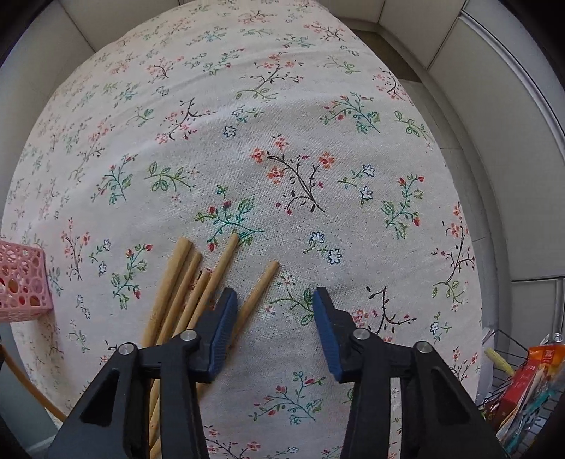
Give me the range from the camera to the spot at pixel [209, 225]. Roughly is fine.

I'd say 13cm.

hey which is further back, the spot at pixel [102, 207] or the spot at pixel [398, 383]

The spot at pixel [102, 207] is further away.

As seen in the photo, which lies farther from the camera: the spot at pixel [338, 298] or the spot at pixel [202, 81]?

It would be the spot at pixel [202, 81].

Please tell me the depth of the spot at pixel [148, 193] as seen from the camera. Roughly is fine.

Depth: 14cm.

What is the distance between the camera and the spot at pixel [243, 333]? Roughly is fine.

12cm or so.

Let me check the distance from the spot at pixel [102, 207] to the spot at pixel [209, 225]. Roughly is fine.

About 10cm apart.

